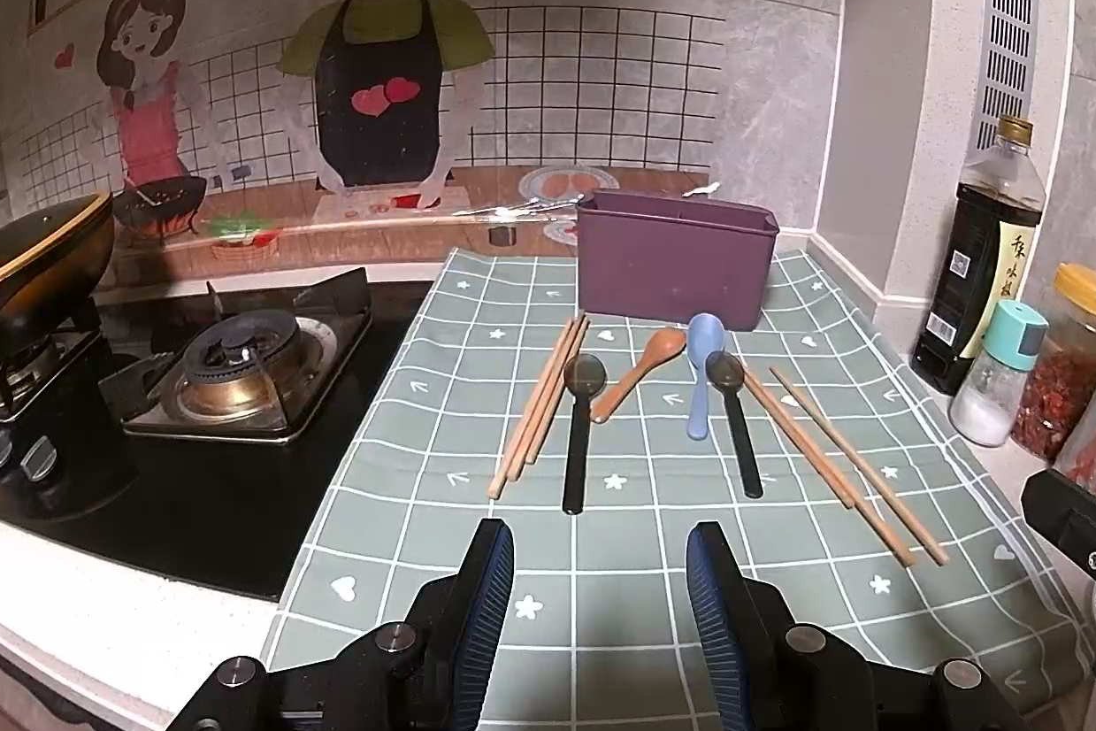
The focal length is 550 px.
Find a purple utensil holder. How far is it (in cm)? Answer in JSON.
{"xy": [655, 257], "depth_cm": 49.4}
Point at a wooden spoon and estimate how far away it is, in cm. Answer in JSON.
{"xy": [665, 342], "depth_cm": 47.8}
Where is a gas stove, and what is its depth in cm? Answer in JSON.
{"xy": [174, 437], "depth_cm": 34.1}
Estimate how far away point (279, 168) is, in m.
0.574
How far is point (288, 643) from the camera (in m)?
0.217
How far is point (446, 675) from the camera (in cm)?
7.1
